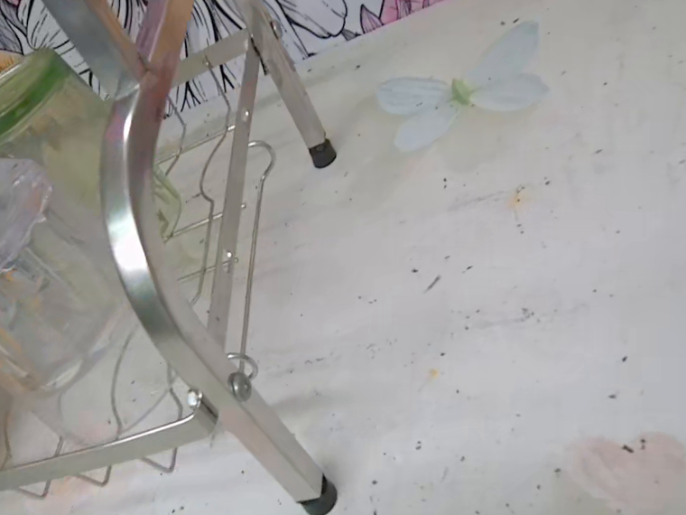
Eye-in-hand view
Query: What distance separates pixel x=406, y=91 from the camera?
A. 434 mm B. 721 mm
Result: A
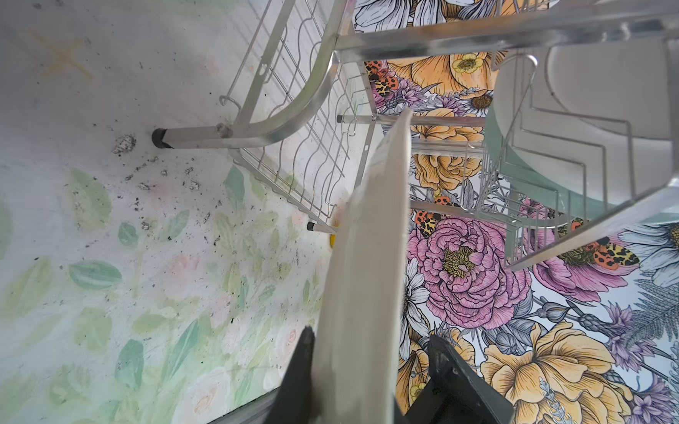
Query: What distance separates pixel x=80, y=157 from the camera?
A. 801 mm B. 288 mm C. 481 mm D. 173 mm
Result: D
